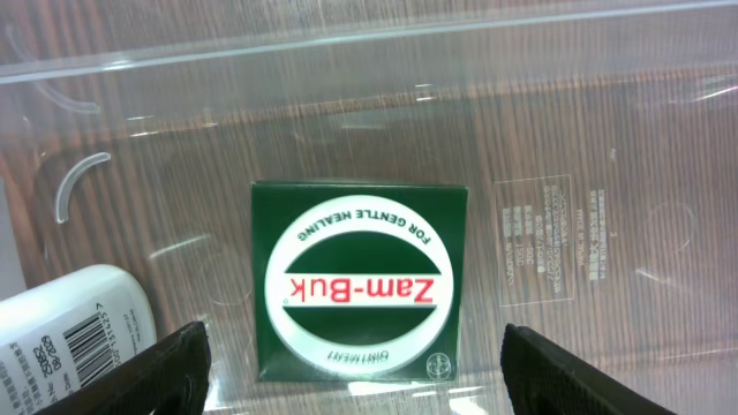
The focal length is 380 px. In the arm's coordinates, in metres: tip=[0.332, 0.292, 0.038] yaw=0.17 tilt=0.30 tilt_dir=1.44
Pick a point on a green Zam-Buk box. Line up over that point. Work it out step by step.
Green Zam-Buk box: at (360, 242)
Where the gripper would land: (359, 313)
Offset right in the picture ≈ 0.001 m
Offset up in the picture ≈ 0.021 m
Picture right, in the arm's axes = (cos(yaw), sin(yaw)) = (cos(0.17), sin(0.17)) = (0.986, 0.169)
Picture up, in the arm's axes = (-sin(yaw), cos(yaw)) = (-0.169, 0.986)
Move = offset right × picture right + offset up × picture up = 0.001 × (0.986, 0.169) + 0.021 × (-0.169, 0.986) = (-0.003, 0.021) m
New position = tip + move = (0.332, 0.292) + (-0.003, 0.021) = (0.329, 0.313) m
Distance to move = √((-0.003)² + 0.021²) = 0.021 m
Lined up before moving (within 0.02 m)? 0.021 ≥ 0.02, so no
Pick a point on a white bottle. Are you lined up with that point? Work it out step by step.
White bottle: at (77, 322)
Where the gripper would land: (359, 313)
Offset right in the picture ≈ -0.081 m
Offset up in the picture ≈ -0.001 m
Picture right, in the arm's axes = (cos(yaw), sin(yaw)) = (cos(0.17), sin(0.17)) = (0.986, 0.169)
Picture up, in the arm's axes = (-sin(yaw), cos(yaw)) = (-0.169, 0.986)
Move = offset right × picture right + offset up × picture up = -0.081 × (0.986, 0.169) + (-0.001) × (-0.169, 0.986) = (-0.080, -0.015) m
New position = tip + move = (0.332, 0.292) + (-0.080, -0.015) = (0.252, 0.277) m
Distance to move = √((-0.080)² + (-0.015)²) = 0.081 m
Lined up (within 0.02 m)? 0.081 ≥ 0.02, so no
